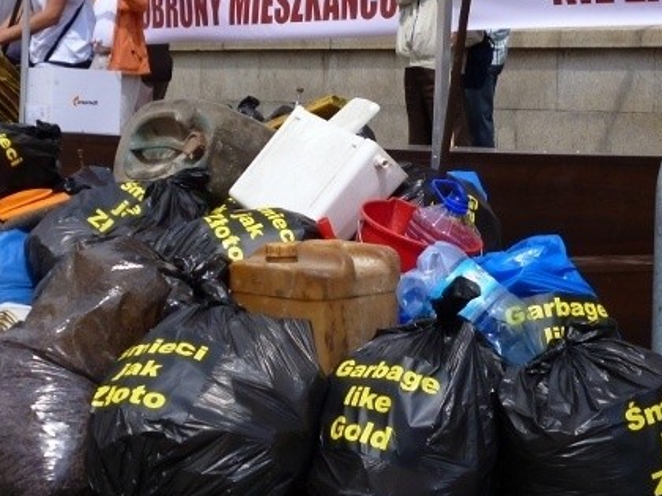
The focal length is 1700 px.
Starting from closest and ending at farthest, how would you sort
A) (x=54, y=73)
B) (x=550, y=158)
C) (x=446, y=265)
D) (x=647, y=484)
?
1. (x=647, y=484)
2. (x=446, y=265)
3. (x=550, y=158)
4. (x=54, y=73)

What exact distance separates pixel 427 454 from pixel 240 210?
6.21ft

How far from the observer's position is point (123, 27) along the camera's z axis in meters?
8.82

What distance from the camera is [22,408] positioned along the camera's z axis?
4424 mm

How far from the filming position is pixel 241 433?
405cm

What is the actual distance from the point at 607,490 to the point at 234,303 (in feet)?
3.82

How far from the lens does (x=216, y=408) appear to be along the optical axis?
4.07 meters

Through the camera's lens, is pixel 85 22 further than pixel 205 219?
Yes

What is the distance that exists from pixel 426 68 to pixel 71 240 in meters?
4.15

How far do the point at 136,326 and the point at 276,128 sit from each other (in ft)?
6.85

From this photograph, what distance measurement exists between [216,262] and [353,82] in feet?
32.1

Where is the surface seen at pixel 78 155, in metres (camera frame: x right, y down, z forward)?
(-1.14, -0.42, 7.67)

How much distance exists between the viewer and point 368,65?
14.6m

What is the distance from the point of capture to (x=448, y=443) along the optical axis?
406cm

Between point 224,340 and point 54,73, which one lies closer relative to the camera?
point 224,340

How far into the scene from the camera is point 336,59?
14885mm

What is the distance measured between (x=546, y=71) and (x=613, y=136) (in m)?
0.86

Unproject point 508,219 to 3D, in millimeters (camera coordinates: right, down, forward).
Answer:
(656, -105, 6286)

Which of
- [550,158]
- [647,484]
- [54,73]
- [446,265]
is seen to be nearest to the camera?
[647,484]

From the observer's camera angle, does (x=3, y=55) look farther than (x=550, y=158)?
Yes

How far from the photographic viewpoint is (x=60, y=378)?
4.55 metres

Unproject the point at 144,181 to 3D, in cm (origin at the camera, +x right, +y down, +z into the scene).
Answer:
(-70, -25, 642)

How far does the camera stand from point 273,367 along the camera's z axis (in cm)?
421
